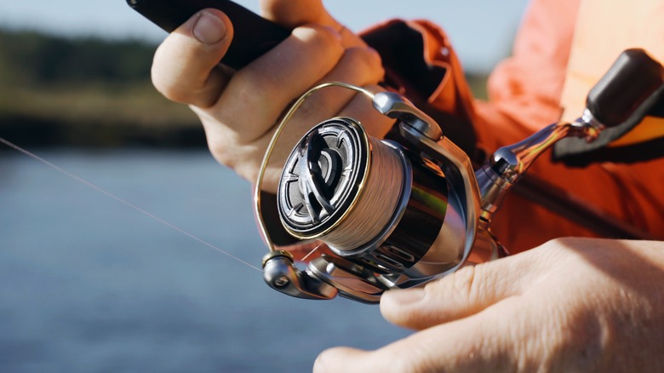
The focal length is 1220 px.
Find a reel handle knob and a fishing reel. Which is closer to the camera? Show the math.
Reel handle knob: at (625, 88), depth ≈ 47.4 cm
Fishing reel: at (411, 192), depth ≈ 40.5 cm
Comparison: 40.5 < 47.4
Closer: fishing reel
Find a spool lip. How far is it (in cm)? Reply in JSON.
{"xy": [323, 177], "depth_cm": 39.3}
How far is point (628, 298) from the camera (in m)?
0.369
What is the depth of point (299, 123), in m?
0.480
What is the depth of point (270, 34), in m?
0.468
